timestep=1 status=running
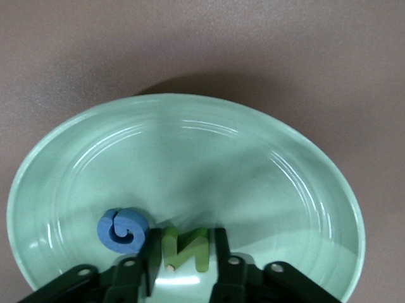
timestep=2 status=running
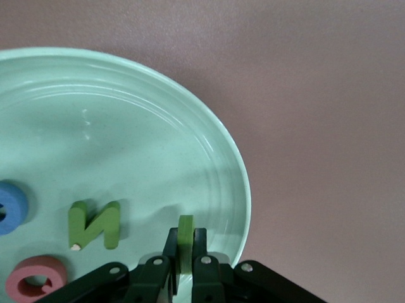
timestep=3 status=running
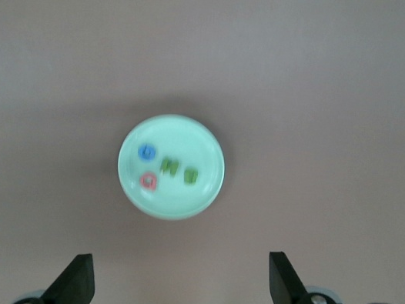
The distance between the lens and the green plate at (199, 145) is fifty-seven centimetres.
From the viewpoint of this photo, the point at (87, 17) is fifty-one centimetres away.
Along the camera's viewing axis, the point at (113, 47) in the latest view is fifty-three centimetres out.
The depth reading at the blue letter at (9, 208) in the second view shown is fourteen centimetres.
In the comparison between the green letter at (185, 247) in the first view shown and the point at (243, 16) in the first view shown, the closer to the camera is the point at (243, 16) in the first view shown.
